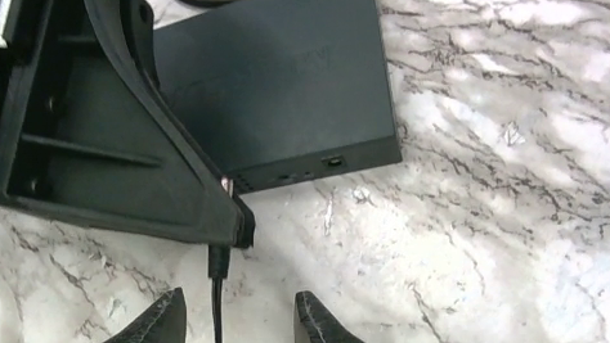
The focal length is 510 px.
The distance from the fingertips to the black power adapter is 133 millimetres.
